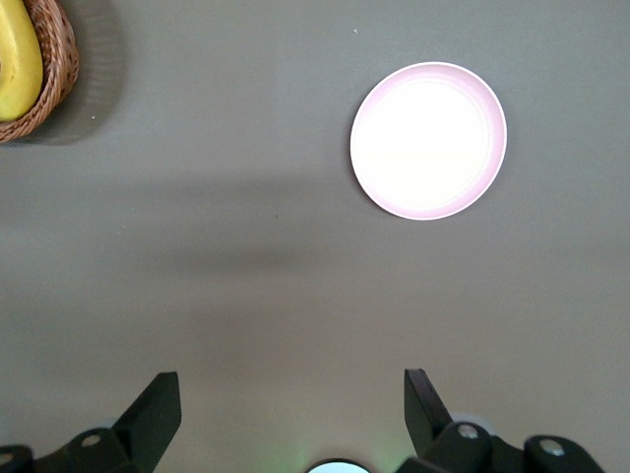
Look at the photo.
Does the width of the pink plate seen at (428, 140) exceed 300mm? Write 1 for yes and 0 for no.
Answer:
0
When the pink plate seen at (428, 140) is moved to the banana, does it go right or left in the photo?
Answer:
Left
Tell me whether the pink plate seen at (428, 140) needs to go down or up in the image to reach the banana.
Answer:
Up
